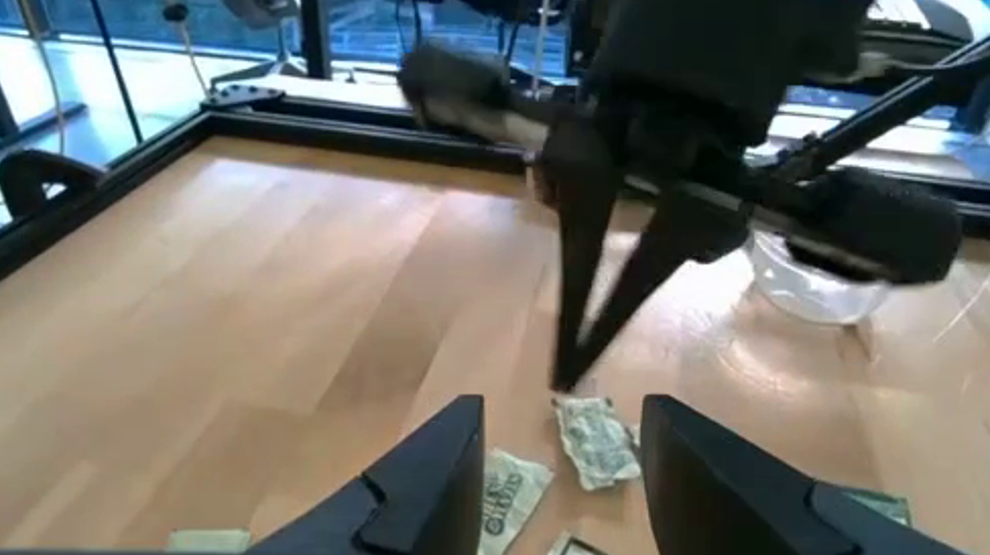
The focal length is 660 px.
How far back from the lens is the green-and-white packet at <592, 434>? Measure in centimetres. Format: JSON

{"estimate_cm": 33.0}

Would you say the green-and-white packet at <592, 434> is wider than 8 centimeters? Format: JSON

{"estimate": false}

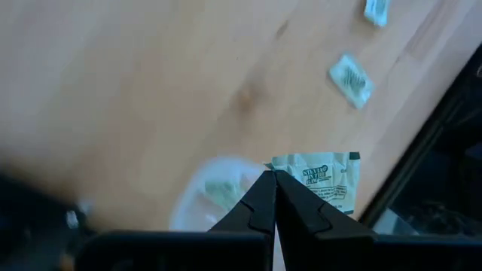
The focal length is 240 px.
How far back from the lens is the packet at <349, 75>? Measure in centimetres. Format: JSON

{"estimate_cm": 28.7}

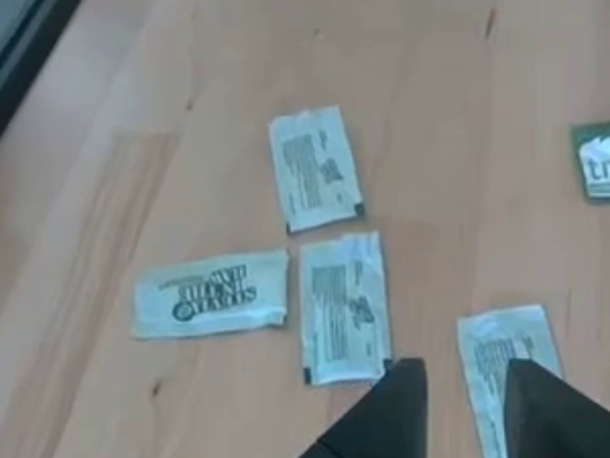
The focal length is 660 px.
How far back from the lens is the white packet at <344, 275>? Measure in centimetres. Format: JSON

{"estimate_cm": 25.9}

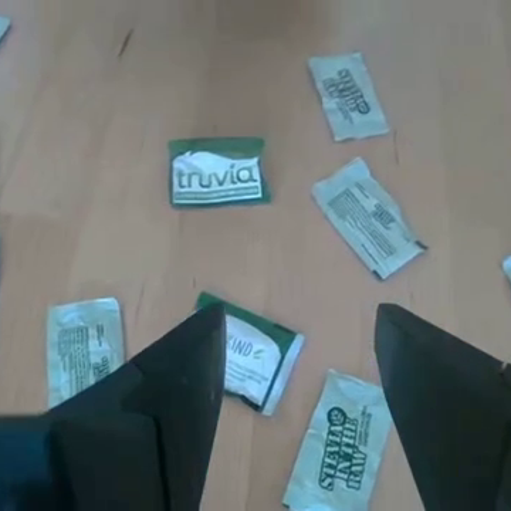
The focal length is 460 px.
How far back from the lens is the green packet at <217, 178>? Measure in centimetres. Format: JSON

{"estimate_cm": 24.2}

